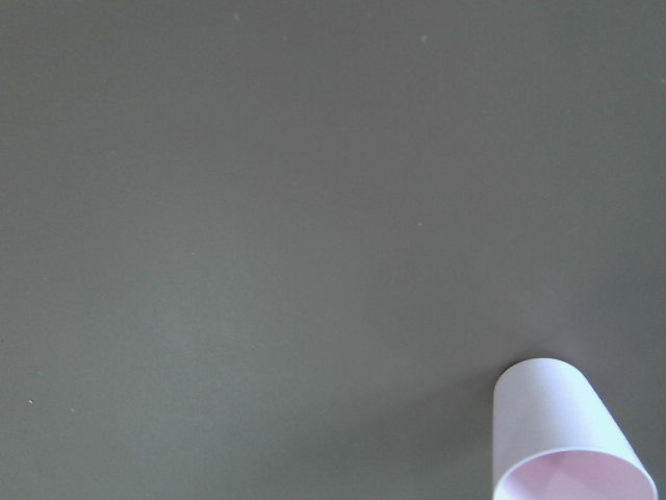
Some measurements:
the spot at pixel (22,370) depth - 15.1 in
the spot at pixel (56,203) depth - 12.2 in
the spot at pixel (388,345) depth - 12.5 in
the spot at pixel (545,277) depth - 11.0 in
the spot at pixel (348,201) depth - 11.0 in
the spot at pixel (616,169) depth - 9.8 in
